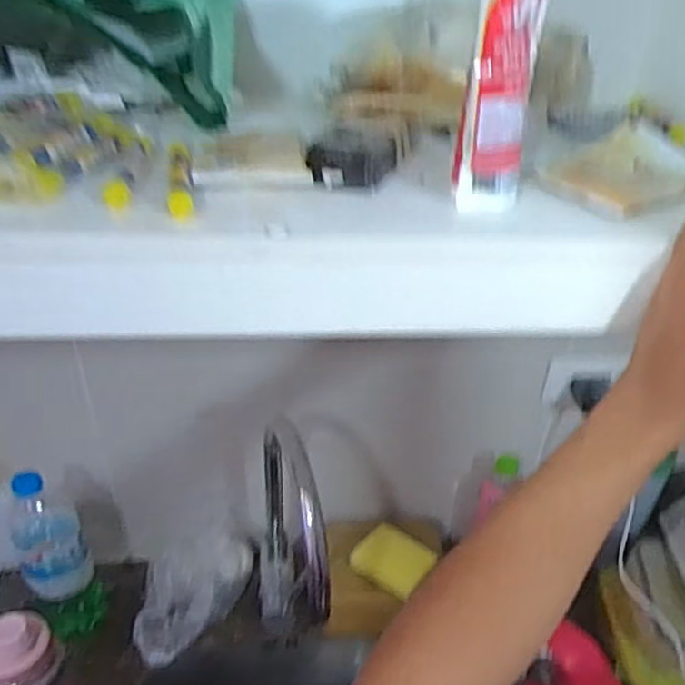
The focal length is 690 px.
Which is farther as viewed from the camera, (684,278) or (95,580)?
(95,580)

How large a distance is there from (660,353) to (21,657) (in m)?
0.59

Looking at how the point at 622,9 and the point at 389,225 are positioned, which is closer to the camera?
the point at 389,225

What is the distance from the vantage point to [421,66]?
1.709 ft

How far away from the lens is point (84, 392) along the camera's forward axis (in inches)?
32.52

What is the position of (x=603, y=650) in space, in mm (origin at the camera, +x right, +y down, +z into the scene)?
(343, 404, 837)

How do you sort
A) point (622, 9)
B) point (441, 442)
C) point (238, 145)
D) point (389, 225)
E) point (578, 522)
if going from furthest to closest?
point (441, 442) → point (622, 9) → point (238, 145) → point (389, 225) → point (578, 522)

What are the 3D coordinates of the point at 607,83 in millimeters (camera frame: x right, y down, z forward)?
(253, -242, 678)

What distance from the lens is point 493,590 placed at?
0.38 metres

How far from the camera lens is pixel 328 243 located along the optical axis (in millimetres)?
427

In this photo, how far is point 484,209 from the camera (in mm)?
454

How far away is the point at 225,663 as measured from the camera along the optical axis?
88.7 cm

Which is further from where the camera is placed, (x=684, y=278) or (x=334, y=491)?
(x=334, y=491)

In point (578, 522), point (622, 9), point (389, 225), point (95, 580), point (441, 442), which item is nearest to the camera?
point (578, 522)

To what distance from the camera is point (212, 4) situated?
56.1cm

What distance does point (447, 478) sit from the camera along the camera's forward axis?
954 mm

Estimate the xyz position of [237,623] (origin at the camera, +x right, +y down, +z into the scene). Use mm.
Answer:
(-140, 377, 887)

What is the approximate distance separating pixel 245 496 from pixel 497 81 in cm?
67.4

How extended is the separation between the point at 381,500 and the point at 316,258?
0.57m

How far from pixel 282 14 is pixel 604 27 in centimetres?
29.2

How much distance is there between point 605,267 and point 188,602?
65.7cm

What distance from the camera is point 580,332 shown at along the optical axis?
460 millimetres

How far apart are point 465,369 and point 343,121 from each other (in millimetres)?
497
